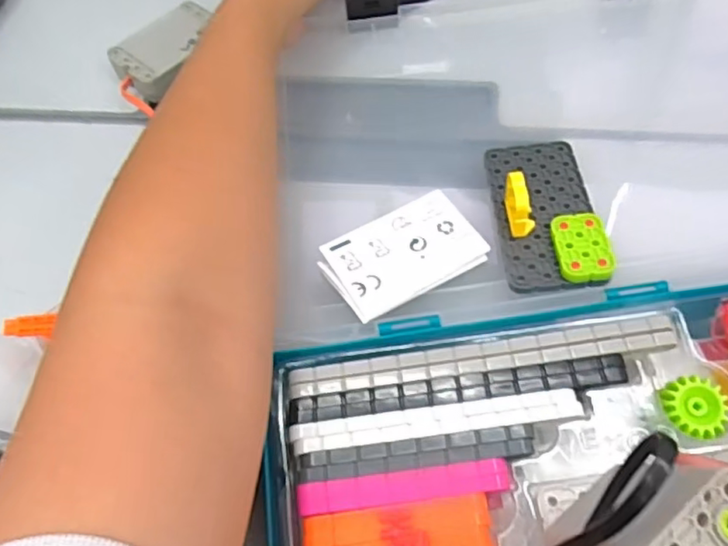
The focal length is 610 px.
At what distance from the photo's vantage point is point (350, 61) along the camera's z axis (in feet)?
1.382

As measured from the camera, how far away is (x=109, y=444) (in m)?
0.177

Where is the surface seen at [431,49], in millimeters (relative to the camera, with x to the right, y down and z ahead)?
(49, -161, 435)

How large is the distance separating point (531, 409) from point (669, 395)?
6.1cm

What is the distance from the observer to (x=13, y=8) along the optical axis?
1.522ft

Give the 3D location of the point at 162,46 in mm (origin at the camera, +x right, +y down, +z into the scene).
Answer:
(-137, -154, 417)

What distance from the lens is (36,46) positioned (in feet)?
1.532

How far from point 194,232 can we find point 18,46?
325mm

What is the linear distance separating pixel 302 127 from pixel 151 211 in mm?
166

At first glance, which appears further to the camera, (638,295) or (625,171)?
(625,171)

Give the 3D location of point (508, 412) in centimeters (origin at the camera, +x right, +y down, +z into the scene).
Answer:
(6.2, 6.0, 25.9)

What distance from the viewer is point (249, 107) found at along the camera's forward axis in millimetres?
296

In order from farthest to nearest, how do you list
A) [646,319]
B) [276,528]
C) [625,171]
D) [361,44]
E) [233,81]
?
[361,44] → [625,171] → [233,81] → [646,319] → [276,528]

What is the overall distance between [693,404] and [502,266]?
105 millimetres

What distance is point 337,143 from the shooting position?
0.386 m

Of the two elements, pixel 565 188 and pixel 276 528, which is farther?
pixel 565 188

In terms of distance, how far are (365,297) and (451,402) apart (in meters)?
0.066

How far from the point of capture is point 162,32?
0.424 meters

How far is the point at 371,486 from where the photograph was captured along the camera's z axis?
0.249 m

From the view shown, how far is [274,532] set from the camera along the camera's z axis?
0.242 meters

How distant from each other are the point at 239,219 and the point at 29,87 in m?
0.306

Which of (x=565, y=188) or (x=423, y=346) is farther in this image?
(x=565, y=188)

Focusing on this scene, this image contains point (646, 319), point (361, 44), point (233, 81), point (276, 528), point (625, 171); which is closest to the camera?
point (276, 528)
